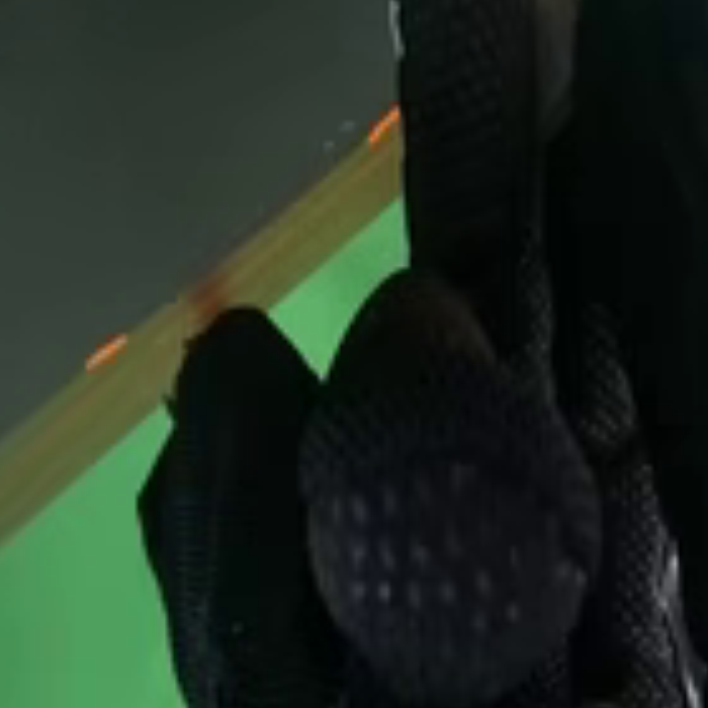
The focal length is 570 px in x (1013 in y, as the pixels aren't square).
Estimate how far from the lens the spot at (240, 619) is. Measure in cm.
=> around 7.2 centimeters
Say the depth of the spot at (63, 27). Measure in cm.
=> around 13.4 centimeters
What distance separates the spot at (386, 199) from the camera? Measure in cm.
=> around 41.5 centimeters
